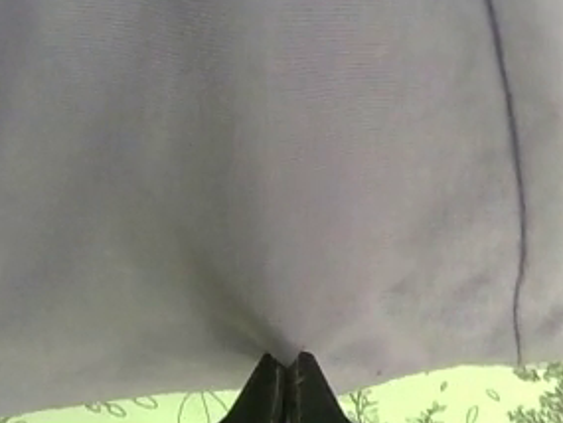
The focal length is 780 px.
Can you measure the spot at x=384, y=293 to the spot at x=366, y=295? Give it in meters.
0.004

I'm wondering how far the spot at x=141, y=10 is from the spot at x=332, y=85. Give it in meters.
0.035

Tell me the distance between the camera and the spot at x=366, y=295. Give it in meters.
0.166

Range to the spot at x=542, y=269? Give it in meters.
0.163

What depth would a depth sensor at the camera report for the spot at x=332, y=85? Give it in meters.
0.139

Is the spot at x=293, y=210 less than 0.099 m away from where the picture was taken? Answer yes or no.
No

